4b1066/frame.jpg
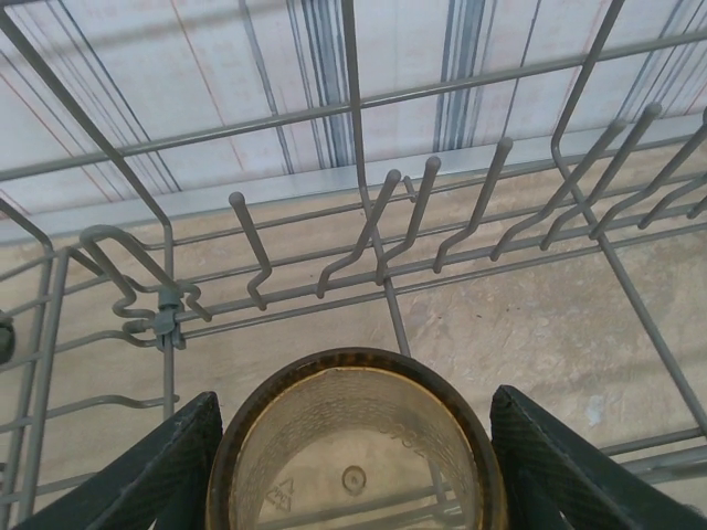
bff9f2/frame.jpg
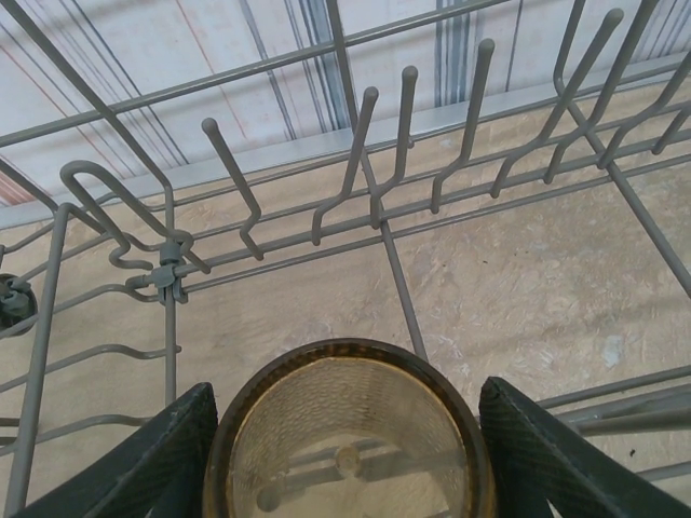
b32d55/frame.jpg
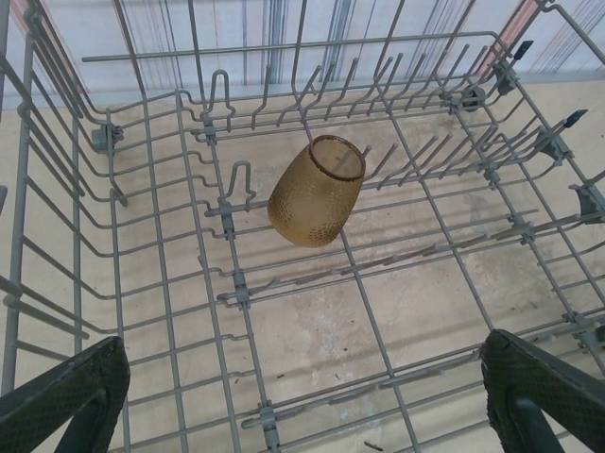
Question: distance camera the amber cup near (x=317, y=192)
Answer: 0.291 m

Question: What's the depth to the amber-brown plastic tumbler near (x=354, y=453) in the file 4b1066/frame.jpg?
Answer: 0.209 m

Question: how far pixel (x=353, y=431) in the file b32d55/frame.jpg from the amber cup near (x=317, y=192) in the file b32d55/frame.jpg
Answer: 0.210 m

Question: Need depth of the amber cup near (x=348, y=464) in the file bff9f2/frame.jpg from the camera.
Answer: 0.086 m

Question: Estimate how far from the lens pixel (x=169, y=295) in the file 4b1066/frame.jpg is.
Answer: 0.214 m

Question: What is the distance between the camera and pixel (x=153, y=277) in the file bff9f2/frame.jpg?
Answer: 0.203 m

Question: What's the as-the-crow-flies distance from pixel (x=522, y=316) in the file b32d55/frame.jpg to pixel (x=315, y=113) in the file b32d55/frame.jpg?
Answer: 0.338 m

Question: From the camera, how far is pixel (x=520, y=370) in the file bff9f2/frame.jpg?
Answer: 0.194 m

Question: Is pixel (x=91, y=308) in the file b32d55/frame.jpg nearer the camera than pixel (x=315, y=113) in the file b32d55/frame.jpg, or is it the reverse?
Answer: pixel (x=91, y=308) in the file b32d55/frame.jpg

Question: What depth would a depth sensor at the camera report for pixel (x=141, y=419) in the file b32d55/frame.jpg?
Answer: 0.302 m

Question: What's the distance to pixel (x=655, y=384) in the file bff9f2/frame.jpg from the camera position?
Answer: 0.182 m

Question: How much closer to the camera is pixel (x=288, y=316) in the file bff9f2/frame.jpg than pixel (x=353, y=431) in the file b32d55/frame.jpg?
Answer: 0.087 m

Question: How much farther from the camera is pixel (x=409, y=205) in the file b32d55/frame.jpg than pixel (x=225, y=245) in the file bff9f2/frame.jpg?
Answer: 0.176 m

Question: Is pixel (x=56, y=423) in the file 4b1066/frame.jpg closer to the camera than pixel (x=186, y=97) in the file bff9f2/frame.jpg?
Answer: yep

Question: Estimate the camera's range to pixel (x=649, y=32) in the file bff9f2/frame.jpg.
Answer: 0.276 m

